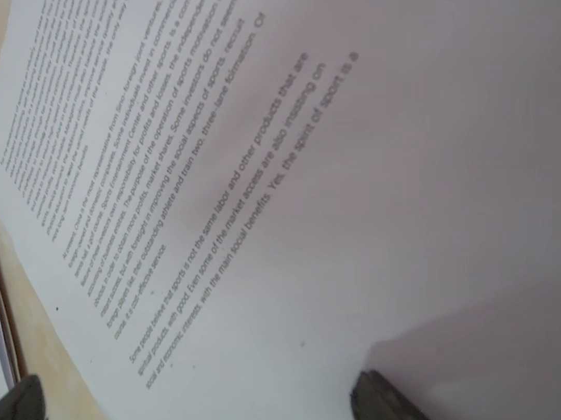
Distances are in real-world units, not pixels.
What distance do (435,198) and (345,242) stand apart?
2.4 cm

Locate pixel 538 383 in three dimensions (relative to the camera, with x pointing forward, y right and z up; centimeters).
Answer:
(9.2, 5.4, -3.5)

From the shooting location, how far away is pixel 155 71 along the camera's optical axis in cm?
13.0

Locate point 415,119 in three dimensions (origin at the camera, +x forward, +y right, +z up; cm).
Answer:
(9.6, 3.2, 2.1)

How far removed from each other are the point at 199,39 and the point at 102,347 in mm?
139

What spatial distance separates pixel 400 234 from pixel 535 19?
0.051 meters

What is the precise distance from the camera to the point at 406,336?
0.102m

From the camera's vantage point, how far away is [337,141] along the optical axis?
0.104 m

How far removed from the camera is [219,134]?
0.392 ft

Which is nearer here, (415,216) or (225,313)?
(415,216)

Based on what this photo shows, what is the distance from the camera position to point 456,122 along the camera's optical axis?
9.3 cm

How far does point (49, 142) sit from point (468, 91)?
0.181m

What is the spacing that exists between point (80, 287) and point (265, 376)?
0.105 metres

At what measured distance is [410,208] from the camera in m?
0.098

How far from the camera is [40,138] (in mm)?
168

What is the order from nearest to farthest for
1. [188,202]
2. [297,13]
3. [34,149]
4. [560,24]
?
[560,24], [297,13], [188,202], [34,149]

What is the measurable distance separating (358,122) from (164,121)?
7.2cm

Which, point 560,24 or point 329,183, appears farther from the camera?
point 329,183

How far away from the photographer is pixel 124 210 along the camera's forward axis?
0.469 ft

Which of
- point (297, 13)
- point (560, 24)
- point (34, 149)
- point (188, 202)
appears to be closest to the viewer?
point (560, 24)

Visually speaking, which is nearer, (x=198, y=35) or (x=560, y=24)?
(x=560, y=24)

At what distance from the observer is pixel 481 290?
94mm

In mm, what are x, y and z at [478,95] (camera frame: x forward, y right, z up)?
(91, 43, 25)
